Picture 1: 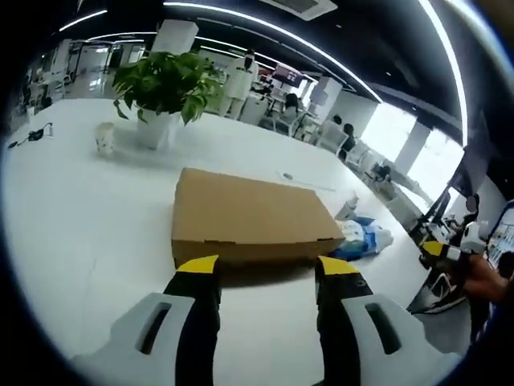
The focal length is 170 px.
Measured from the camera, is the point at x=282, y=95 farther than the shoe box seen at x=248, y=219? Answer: Yep.
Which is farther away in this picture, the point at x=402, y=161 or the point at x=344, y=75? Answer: The point at x=344, y=75.
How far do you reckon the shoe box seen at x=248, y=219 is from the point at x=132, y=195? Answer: 0.9 feet.
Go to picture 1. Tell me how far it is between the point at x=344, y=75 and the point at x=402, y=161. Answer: 11.3 feet.
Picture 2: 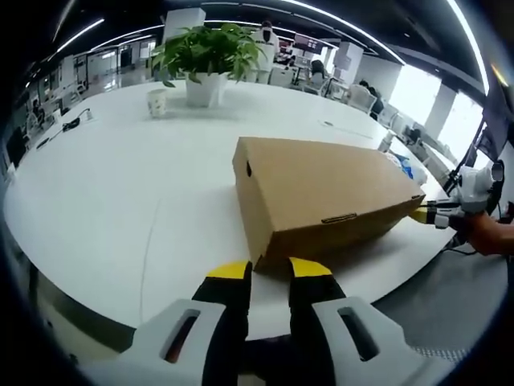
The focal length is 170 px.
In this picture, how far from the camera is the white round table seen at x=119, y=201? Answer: 0.7 feet.
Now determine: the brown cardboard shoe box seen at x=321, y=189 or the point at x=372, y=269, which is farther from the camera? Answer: The point at x=372, y=269.
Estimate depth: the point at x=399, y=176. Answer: 0.8 feet.
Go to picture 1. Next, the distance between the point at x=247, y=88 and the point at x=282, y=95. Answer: 3.6 feet.
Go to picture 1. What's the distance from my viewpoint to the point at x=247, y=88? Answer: 8.0 feet.
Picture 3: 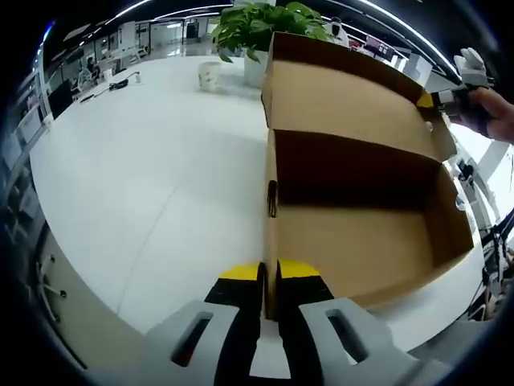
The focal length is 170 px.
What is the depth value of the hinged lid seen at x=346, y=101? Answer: 0.6 feet.
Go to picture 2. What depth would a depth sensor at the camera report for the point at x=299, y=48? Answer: 8.3 feet.
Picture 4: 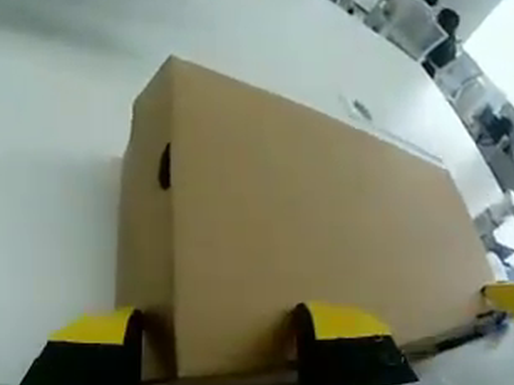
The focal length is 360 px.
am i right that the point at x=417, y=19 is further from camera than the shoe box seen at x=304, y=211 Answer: Yep.
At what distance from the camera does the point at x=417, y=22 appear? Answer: 9.1 feet.
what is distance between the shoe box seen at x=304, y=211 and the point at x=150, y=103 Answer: 0.3 feet.
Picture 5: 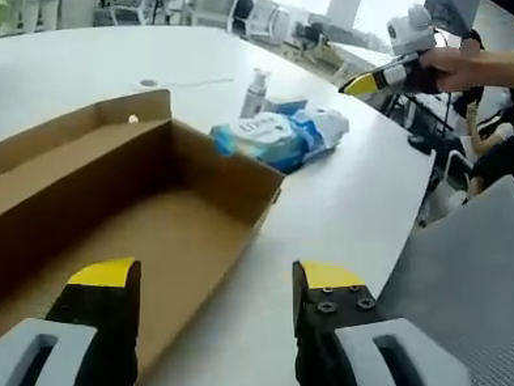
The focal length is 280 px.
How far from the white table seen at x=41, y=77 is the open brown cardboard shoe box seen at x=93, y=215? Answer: 1.4 feet.
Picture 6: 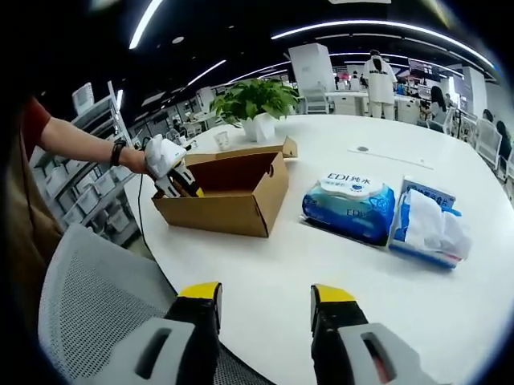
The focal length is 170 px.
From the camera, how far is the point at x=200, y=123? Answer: 15.5 feet.
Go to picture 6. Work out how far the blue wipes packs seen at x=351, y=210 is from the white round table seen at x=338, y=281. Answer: 0.3 feet.
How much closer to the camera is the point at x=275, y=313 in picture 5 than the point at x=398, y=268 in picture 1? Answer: 0.4 feet.
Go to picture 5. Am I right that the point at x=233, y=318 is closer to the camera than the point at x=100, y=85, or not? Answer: Yep.
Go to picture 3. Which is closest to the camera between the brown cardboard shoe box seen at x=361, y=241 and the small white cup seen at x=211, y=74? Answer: The brown cardboard shoe box.
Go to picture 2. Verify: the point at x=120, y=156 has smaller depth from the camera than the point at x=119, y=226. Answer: Nope.
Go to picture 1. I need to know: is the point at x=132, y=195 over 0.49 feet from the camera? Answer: Yep.
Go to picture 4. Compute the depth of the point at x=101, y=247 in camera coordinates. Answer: 0.6 feet.
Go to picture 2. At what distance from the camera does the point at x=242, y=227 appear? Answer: 0.7 feet.
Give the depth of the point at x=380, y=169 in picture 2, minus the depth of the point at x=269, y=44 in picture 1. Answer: -12.9 feet.
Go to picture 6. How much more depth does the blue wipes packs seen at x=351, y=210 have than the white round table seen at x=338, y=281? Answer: 0.1 feet.
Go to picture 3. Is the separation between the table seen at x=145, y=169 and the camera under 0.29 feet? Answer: Nope.
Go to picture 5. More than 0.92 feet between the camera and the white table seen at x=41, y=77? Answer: Yep.
